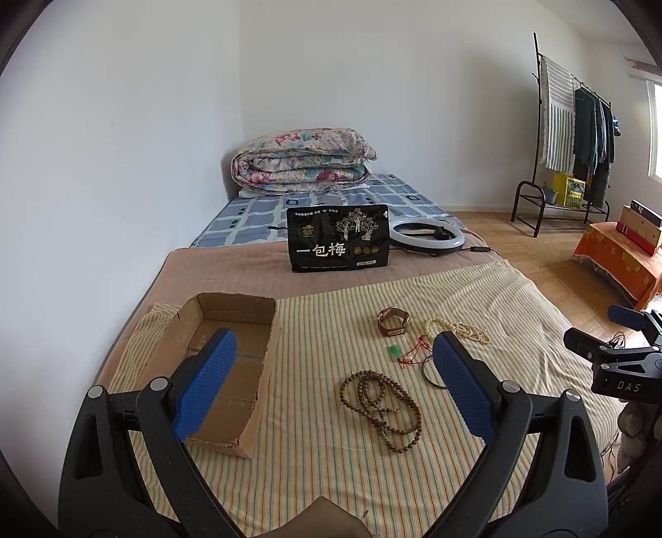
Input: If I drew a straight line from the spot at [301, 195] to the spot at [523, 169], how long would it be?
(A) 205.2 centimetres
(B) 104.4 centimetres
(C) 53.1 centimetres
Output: A
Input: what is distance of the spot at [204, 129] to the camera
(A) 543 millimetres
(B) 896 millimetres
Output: B
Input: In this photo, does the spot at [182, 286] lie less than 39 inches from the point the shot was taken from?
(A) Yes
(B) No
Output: A
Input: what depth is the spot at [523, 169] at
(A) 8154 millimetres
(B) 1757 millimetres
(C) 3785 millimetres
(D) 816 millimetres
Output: B
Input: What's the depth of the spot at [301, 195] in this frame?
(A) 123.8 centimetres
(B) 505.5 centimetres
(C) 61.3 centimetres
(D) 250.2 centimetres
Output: A
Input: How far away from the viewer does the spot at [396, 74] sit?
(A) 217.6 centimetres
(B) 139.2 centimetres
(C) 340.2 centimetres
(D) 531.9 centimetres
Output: B
